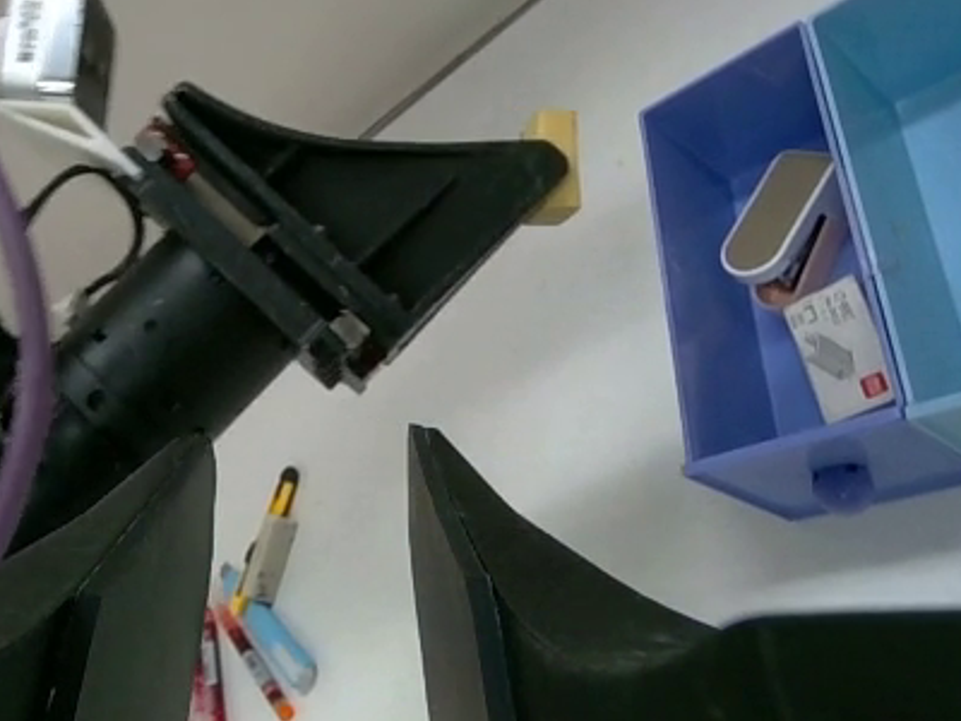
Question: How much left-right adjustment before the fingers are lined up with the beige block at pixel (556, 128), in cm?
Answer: 7 cm right

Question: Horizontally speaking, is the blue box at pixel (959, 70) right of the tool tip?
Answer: yes

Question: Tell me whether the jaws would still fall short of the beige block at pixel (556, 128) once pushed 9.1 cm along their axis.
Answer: yes

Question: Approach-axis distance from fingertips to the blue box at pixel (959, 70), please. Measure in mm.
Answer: roughly 233 mm

